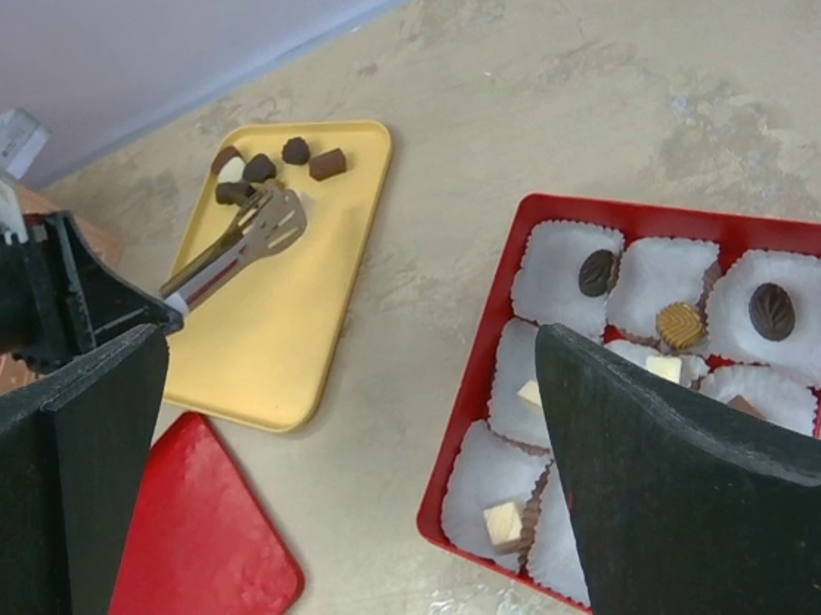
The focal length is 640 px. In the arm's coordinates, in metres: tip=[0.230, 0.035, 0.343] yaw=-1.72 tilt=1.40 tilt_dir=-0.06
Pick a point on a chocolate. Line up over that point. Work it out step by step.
Chocolate: at (773, 311)
Spot straight below the gripper: (597, 507)
Error right in the picture ≈ 0.127 m
Error up in the picture ≈ 0.107 m
Picture right, in the arm's axes = (cos(yaw), sin(yaw)) = (cos(-1.72), sin(-1.72)) = (-0.149, -0.989)
Picture up, in the arm's axes = (-sin(yaw), cos(yaw)) = (0.989, -0.149)
Move = error right × picture right + error up × picture up = 0.127 × (-0.149, -0.989) + 0.107 × (0.989, -0.149) = (0.087, -0.142) m
Target = tip + move = (0.230, 0.035) + (0.087, -0.142) = (0.317, -0.107) m
Distance to move = √(0.087² + (-0.142)²) = 0.167 m
Lined up to begin with (within 0.02 m)? 0.167 ≥ 0.02, so no
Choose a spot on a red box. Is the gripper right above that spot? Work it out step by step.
Red box: at (742, 232)
Spot straight below the gripper: (597, 507)
Error right in the picture ≈ 0.121 m
Error up in the picture ≈ 0.158 m
Picture right, in the arm's axes = (cos(yaw), sin(yaw)) = (cos(-1.72), sin(-1.72)) = (-0.149, -0.989)
Picture up, in the arm's axes = (-sin(yaw), cos(yaw)) = (0.989, -0.149)
Move = error right × picture right + error up × picture up = 0.121 × (-0.149, -0.989) + 0.158 × (0.989, -0.149) = (0.138, -0.143) m
Target = tip + move = (0.230, 0.035) + (0.138, -0.143) = (0.368, -0.108) m
Distance to move = √(0.138² + (-0.143)²) = 0.199 m
Lined up (within 0.02 m)? 0.199 ≥ 0.02, so no
